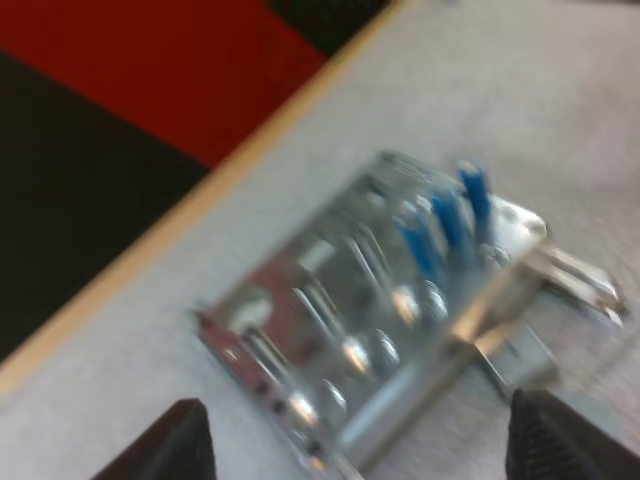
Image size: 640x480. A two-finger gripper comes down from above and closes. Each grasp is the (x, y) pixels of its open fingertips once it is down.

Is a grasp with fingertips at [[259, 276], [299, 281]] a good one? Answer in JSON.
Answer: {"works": false, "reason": "misses"}

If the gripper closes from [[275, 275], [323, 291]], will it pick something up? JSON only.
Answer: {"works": false, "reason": "finger_hits_object"}

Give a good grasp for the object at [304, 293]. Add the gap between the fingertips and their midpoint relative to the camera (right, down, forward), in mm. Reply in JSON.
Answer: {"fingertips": [[300, 321], [341, 292]], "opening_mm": 38, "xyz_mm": [-9, 42, 458]}

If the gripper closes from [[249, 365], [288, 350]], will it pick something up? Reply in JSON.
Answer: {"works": true}

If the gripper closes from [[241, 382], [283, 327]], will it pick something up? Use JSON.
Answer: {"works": true}

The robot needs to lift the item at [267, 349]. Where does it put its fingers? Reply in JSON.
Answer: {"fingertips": [[246, 375], [287, 338]]}

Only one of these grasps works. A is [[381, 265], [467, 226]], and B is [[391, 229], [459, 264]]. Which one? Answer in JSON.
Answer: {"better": "B", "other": "blocked"}

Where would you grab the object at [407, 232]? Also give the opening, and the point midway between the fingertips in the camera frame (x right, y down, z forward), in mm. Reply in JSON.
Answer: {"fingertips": [[387, 248], [458, 253]], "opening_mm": 57, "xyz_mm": [66, 0, 452]}

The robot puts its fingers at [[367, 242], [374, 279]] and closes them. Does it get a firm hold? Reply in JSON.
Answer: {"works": true}

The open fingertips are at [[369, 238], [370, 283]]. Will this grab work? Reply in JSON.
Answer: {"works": true}

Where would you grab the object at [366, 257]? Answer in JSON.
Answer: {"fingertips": [[349, 262], [393, 249]]}

